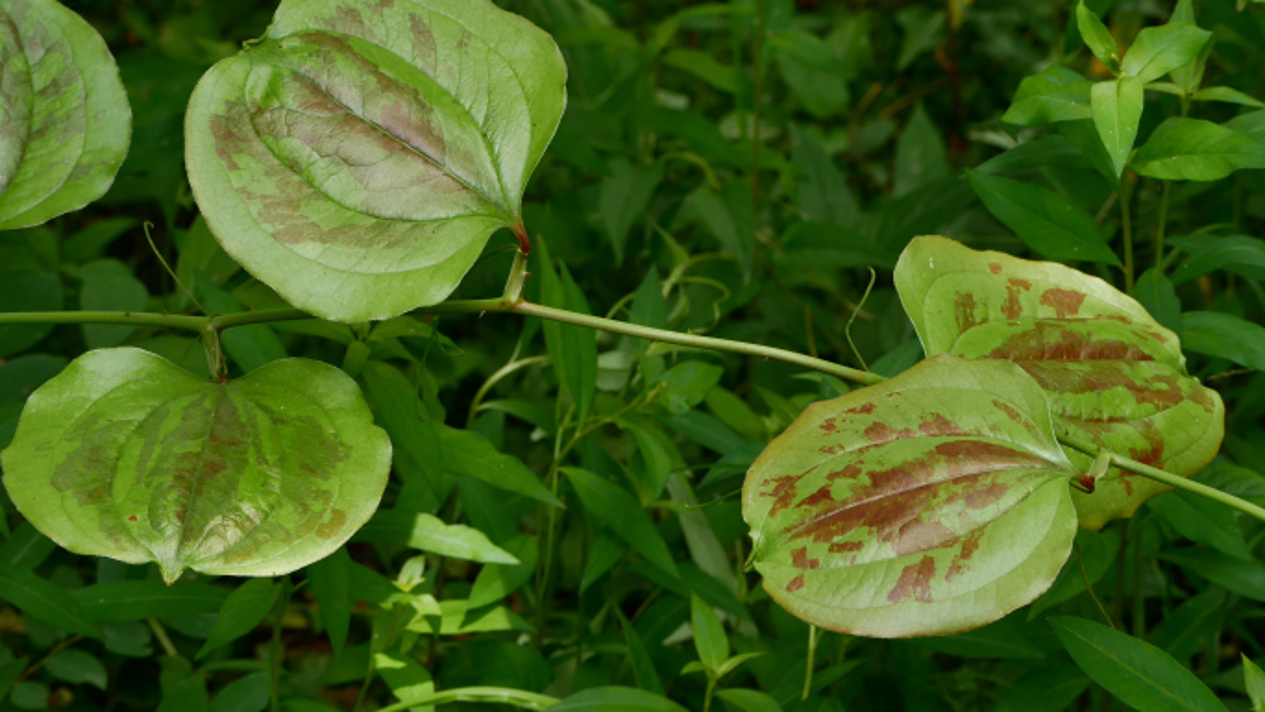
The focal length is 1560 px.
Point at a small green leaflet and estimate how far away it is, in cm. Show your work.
Position in the image: (912, 503)
Opposite edges: (753, 552), (1064, 455)
Apparent span = sqrt((1064 - 753)^2 + (552 - 455)^2) = 326 px
Actual span ≈ 7.3 cm
Depth = focal length * actual span / apparent span = 1560 * 7.3 / 326 = 34.9 cm
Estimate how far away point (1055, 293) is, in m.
0.389
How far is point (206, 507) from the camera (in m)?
0.357
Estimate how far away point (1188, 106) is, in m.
0.453
